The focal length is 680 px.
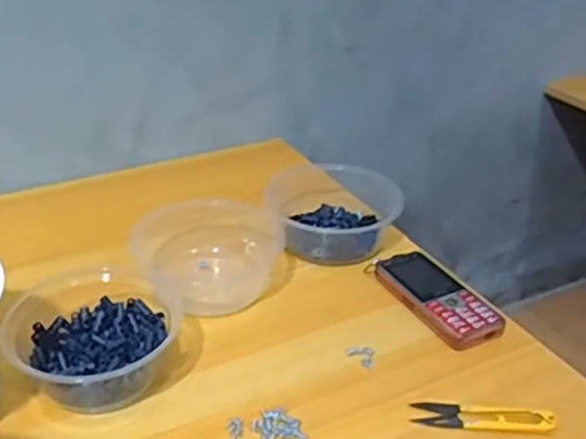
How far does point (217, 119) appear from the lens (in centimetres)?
94.2

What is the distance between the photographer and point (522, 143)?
1299 mm

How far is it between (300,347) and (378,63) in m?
0.579

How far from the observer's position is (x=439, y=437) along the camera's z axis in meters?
0.517

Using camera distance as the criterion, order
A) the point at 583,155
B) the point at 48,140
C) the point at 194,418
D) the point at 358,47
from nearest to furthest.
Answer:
the point at 194,418 < the point at 48,140 < the point at 358,47 < the point at 583,155

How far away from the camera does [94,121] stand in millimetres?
840

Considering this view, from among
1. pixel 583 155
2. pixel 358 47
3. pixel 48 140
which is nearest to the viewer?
pixel 48 140

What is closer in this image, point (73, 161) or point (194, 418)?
point (194, 418)

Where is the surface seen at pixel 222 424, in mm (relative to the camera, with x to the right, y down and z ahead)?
(-54, 157, 519)

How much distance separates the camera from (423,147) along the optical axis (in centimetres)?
115.7

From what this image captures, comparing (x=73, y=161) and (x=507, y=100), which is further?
(x=507, y=100)

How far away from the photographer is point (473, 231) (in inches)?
52.34

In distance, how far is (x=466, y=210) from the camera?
1286mm

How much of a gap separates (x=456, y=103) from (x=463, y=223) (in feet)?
0.837

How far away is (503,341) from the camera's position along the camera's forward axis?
1.979 ft

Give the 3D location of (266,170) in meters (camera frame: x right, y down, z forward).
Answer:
(-0.036, -0.066, 0.914)

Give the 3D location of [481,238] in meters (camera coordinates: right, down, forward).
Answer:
(0.370, 0.037, 1.350)

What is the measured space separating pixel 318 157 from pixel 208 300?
0.430 m

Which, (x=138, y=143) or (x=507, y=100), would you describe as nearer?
(x=138, y=143)

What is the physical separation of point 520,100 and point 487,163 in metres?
0.126

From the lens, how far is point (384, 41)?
102.7 cm

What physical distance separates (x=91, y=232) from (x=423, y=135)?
0.603 metres

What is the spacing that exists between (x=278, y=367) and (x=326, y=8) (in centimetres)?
56.7
